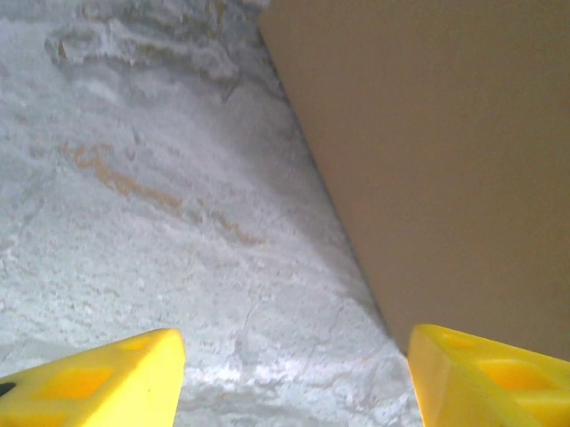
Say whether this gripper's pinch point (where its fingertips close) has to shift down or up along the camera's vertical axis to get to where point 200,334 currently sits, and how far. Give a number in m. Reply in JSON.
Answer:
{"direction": "down", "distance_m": 0.037}

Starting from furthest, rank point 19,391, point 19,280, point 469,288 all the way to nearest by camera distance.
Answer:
point 19,280 > point 469,288 > point 19,391

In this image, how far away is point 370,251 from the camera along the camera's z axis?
0.684 feet

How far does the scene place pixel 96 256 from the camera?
19.4 cm

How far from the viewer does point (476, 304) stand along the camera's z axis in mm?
147

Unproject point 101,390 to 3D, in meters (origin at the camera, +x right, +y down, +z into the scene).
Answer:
(-0.033, 0.031, 0.061)

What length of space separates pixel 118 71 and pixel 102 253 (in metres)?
0.104

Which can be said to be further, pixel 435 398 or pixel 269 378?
pixel 269 378

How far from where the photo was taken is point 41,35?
19.0 cm

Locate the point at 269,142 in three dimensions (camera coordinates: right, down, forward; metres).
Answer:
(-0.012, -0.044, 0.217)

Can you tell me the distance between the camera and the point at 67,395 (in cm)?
6.9

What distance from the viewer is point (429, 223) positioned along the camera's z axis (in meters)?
0.154

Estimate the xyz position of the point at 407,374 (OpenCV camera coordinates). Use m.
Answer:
(0.081, 0.110, 0.237)

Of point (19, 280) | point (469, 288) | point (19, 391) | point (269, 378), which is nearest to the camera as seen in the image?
point (19, 391)

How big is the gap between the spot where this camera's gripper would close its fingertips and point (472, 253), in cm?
8.8

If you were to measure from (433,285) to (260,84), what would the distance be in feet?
0.500

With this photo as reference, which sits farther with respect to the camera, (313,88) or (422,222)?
(313,88)

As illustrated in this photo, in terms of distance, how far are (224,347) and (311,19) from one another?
18.8 centimetres

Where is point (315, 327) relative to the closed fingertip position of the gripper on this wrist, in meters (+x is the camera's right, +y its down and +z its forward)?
(0.015, 0.038, 0.130)

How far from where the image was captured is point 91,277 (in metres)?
0.194

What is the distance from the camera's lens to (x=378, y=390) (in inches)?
9.13

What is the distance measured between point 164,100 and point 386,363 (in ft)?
0.717

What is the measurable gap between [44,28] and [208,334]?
0.195 metres

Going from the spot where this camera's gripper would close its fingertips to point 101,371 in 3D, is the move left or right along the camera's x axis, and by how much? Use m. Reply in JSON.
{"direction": "left", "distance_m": 0.039}

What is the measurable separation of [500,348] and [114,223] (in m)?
0.191

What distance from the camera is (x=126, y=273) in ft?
0.648
